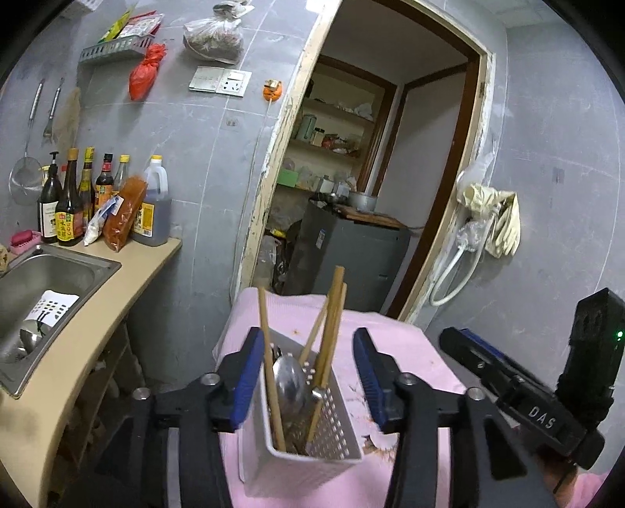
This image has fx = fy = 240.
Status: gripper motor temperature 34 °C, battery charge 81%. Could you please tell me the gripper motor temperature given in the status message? 34 °C
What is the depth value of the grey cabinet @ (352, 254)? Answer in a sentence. By my estimate, the grey cabinet @ (352, 254) is 47.7 inches from the camera.
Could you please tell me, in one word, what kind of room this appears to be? Kitchen
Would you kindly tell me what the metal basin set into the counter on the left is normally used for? Washing dishes and food
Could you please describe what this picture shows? A gripper's two dark fingers reach toward a white perforated holder of chopsticks and a metal spoon on a pink-covered surface, with a sink, bottles and a doorway around it.
